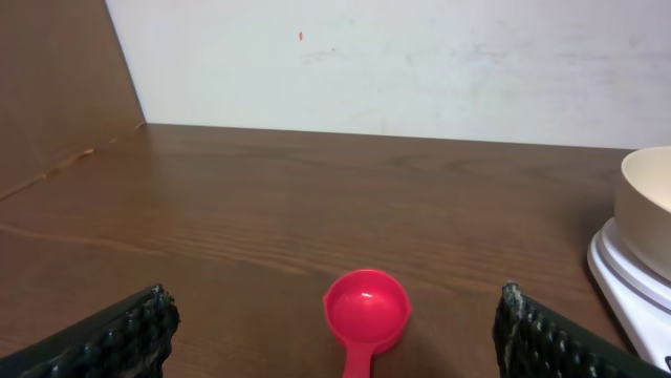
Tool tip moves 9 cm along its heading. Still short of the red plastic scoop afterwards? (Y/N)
Y.
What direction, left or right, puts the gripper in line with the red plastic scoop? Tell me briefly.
Right.
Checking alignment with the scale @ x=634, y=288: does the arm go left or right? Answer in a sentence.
For the scale, it's right.
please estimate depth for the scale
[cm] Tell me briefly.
Somewhere near 27 cm.
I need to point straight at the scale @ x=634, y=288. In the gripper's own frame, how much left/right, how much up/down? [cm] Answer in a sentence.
Move the gripper 24 cm to the right and 12 cm down.
